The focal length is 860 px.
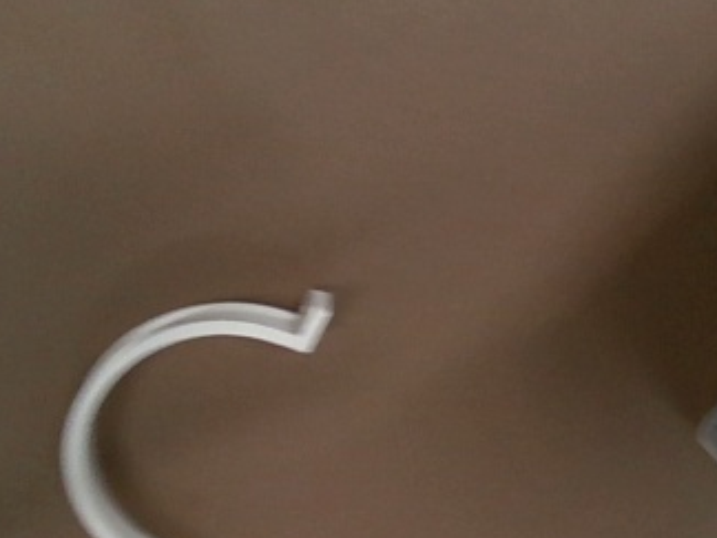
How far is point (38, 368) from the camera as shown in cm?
44.1

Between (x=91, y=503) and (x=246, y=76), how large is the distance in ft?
0.753

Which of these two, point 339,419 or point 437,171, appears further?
point 339,419

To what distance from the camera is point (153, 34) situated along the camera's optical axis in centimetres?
40.5

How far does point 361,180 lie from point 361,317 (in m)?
0.071

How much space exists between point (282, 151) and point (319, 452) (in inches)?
6.46

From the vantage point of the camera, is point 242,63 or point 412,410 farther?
point 412,410

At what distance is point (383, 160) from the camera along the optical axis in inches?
16.97

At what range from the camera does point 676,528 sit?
1.688ft

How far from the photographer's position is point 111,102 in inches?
16.17

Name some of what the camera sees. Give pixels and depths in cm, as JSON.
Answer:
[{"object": "white clip", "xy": [85, 443], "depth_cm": 44.3}]

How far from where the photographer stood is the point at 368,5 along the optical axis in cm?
41.1

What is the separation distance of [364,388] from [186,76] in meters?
0.178

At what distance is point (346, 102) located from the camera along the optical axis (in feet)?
1.382

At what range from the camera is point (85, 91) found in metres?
0.408

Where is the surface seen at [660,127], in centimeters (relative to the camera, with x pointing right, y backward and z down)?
(15.6, -44.1, -7.3)

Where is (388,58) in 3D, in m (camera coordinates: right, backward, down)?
(0.015, -0.418, -0.097)
